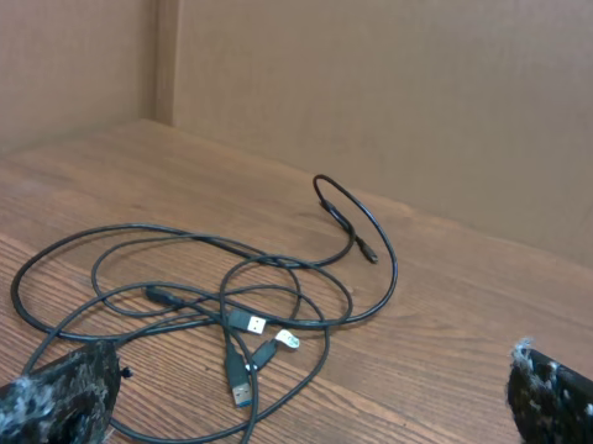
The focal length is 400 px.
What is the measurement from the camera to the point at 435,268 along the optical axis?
47.3cm

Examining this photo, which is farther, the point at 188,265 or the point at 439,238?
the point at 439,238

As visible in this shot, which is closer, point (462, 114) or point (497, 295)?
point (497, 295)

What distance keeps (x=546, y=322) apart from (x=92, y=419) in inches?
18.02

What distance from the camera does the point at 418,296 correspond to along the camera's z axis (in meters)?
0.418

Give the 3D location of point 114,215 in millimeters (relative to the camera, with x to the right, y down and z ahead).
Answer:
(-200, -8, 454)

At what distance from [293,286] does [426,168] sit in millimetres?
308

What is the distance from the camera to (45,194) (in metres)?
0.468

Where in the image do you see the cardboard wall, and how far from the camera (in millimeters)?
[479,111], 529 millimeters

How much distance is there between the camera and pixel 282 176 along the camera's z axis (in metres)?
0.629

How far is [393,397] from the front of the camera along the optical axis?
0.301 m

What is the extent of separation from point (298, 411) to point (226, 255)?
0.620 feet

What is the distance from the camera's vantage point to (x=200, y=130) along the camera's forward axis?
72.2cm

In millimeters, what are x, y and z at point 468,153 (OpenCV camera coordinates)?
(245, -97, 555)

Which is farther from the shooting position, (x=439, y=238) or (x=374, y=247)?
(x=439, y=238)

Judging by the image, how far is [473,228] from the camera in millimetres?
589

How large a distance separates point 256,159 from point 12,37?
13.72 inches

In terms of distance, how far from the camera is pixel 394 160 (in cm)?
60.0
